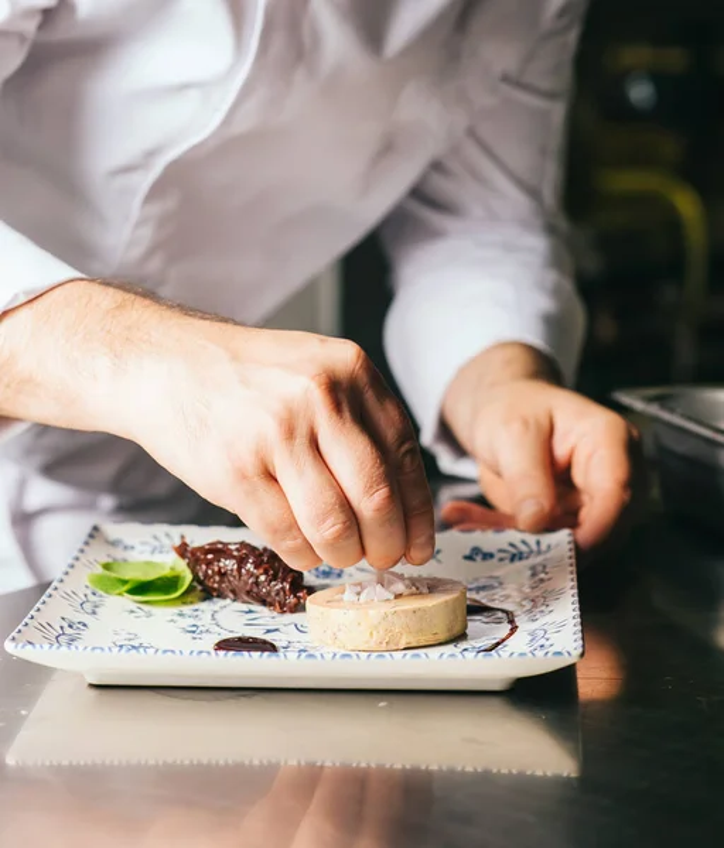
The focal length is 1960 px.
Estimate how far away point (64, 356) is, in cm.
88.3
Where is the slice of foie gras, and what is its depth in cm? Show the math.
Location: (388, 616)
Edges: (307, 622), (465, 608)
Apparent size = sqrt((465 - 307)**2 + (622 - 608)**2) = 159 px
Real size ~ 6.9 cm
Distance = focal length * real size / apparent size = 1960 * 6.9 / 159 = 85.1 cm
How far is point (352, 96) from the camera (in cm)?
113.1
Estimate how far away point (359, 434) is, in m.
0.826
